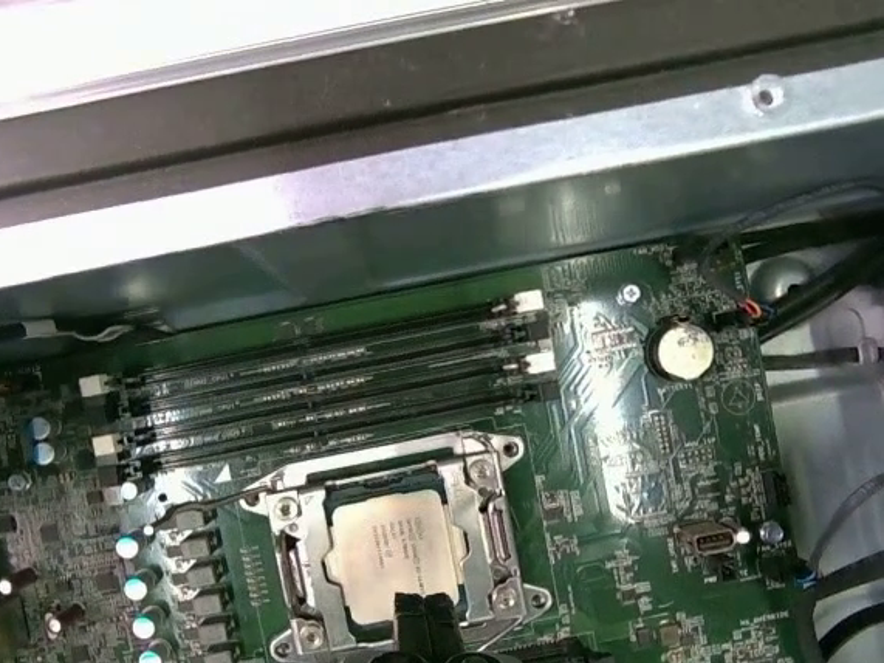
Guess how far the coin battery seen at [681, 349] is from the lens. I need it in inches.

8.4 in.

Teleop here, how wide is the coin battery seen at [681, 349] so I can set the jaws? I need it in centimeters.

2.4 cm.

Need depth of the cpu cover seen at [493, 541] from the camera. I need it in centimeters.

21.5 cm.

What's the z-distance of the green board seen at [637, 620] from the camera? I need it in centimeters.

22.1 cm.

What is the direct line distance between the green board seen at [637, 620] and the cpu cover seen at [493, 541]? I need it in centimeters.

6.2 cm.

